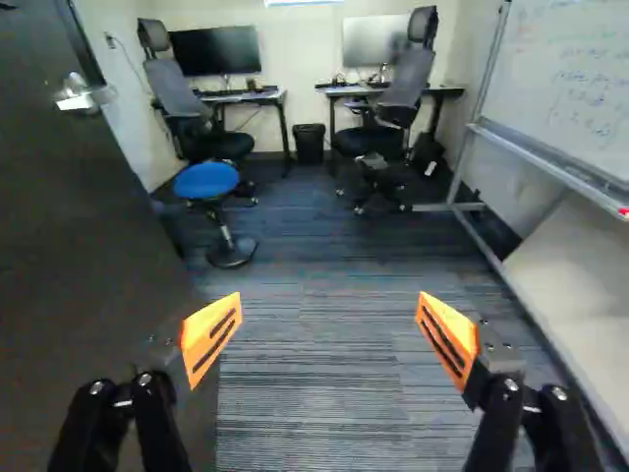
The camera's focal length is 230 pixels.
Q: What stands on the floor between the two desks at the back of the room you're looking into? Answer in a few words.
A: A black trash bin
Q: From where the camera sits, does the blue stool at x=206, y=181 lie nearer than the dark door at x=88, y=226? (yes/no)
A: No
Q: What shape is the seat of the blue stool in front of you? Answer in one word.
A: Round
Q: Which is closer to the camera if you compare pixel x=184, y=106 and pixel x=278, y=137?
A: pixel x=184, y=106
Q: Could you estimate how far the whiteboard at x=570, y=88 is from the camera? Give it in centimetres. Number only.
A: 83.0
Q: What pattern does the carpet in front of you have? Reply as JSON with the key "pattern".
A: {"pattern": "striped"}
